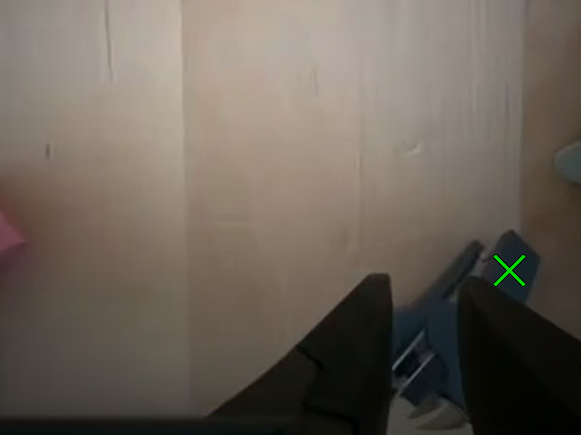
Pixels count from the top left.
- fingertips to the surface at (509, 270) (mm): 61
